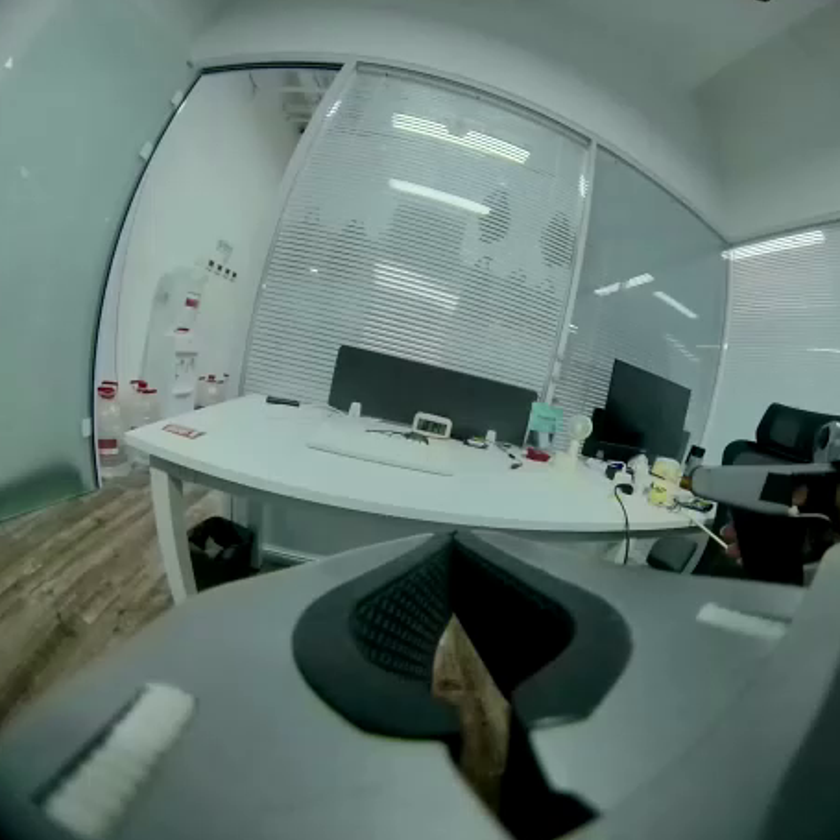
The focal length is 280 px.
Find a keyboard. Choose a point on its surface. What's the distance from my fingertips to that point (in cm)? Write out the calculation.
Where the fingertips would meet: at (477, 528), depth ≈ 11.0 cm
Keyboard: at (342, 436), depth ≈ 68.9 cm
Forward = object depth - fingertip depth = 68.9 - 11.0 = 57.9 cm
Right of the fingertips ≈ -30.9 cm
Down from the fingertips ≈ 4.1 cm
Distance = sqrt(forward^2 + right^2 + down^2) = sqrt(57.9^2 + (-30.9)^2 + 4.1^2) = 65.8 cm
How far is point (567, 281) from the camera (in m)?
1.177
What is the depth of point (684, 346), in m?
1.373
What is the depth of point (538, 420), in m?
1.149
